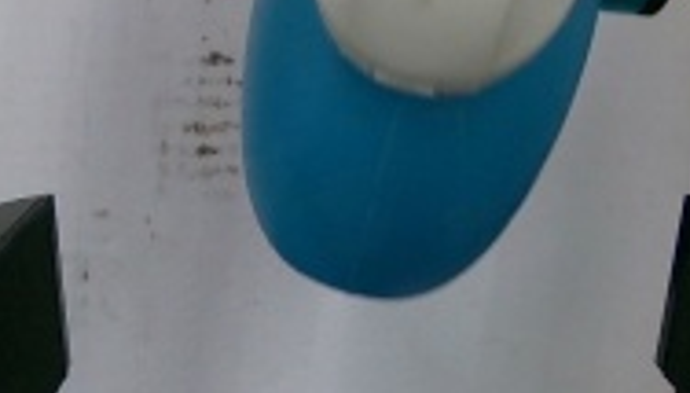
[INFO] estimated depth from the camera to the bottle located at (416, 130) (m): 0.097
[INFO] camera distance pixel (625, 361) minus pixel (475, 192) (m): 0.292
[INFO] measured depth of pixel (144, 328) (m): 0.389
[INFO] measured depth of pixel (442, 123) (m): 0.096
